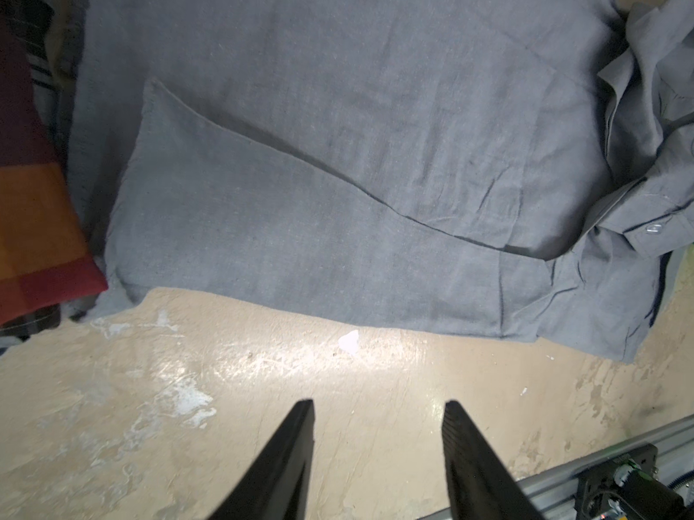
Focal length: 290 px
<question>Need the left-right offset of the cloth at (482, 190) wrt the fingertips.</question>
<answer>right 9 cm</answer>
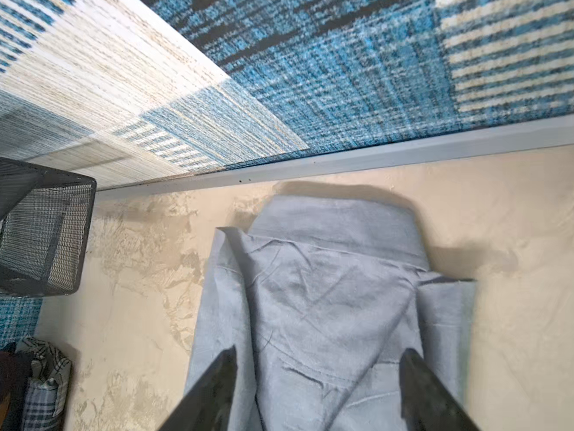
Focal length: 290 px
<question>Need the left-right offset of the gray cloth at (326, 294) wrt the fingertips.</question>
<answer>right 1 cm</answer>
